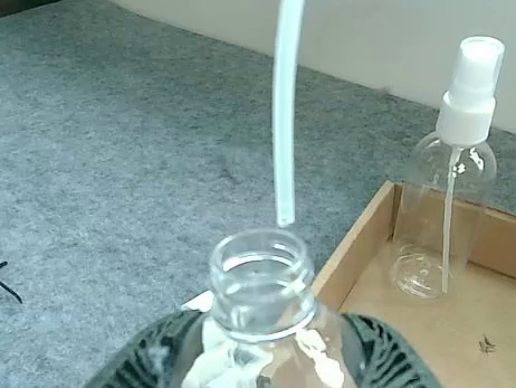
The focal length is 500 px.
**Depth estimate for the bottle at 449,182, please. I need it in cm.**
about 23.7 centimeters

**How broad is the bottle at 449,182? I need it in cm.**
about 3.9 centimeters

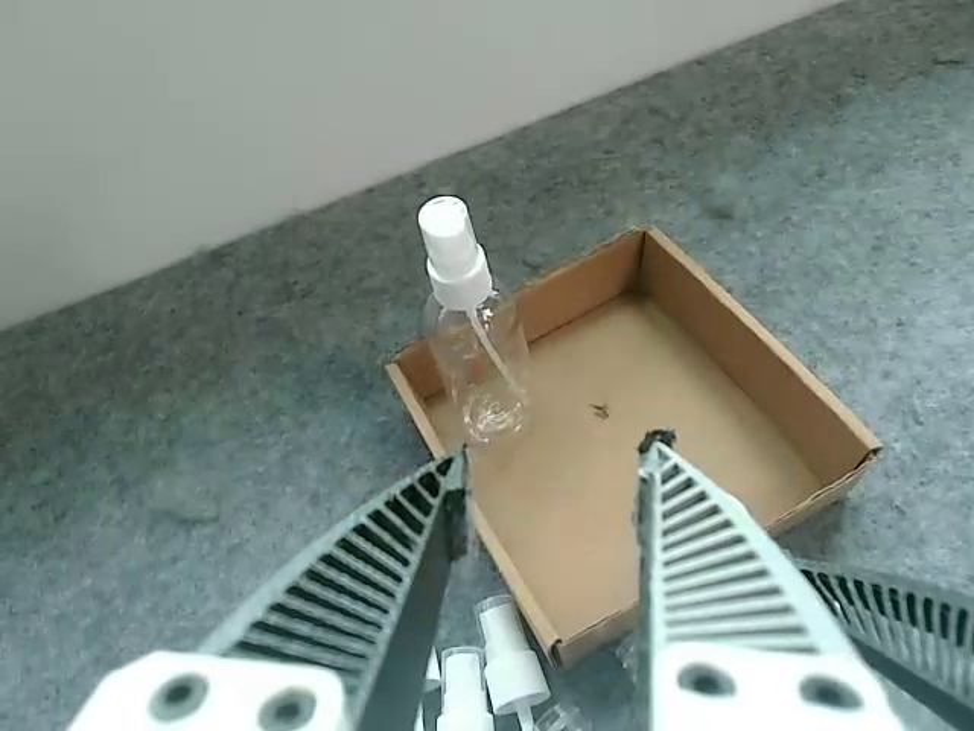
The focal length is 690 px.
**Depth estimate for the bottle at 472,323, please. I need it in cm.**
about 26.9 centimeters

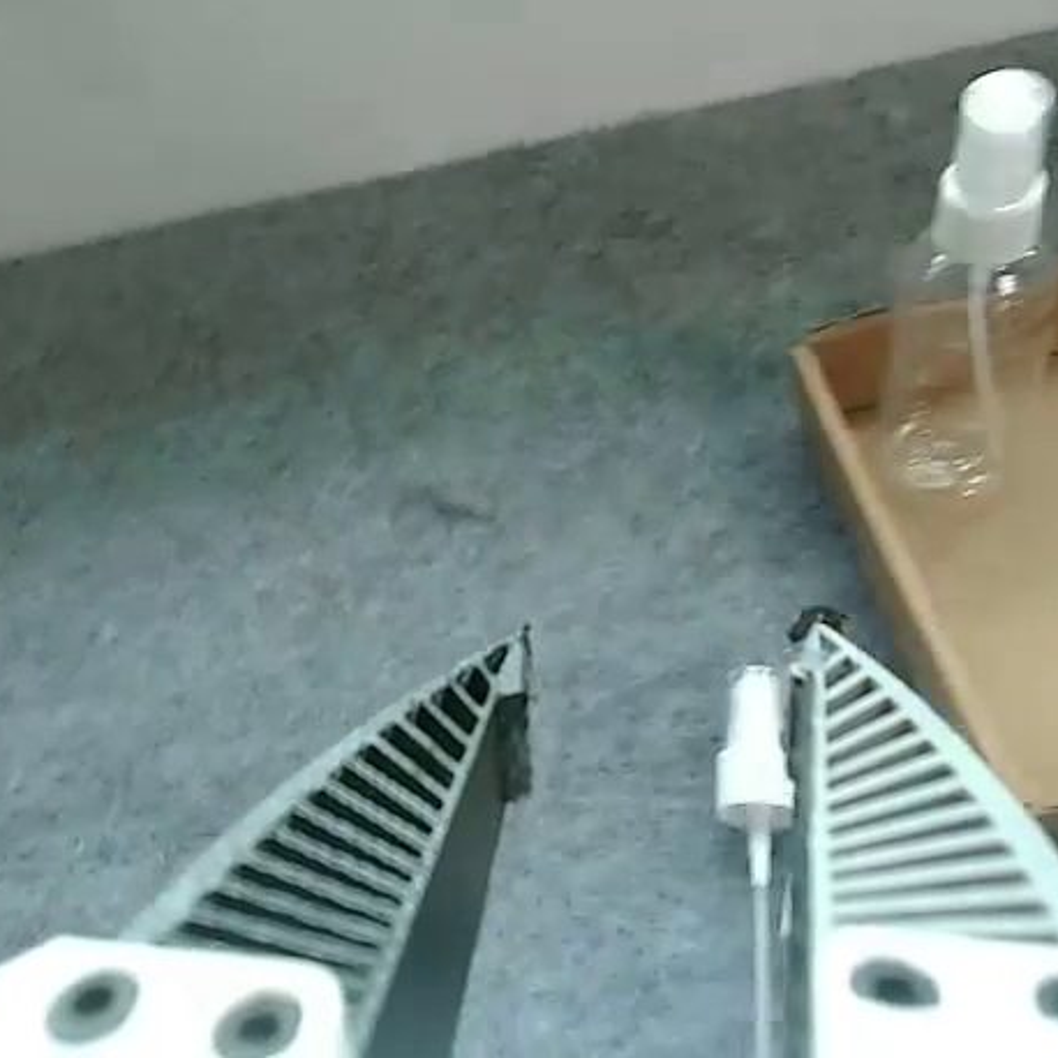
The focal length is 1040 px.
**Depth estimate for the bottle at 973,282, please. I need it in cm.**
about 25.3 centimeters

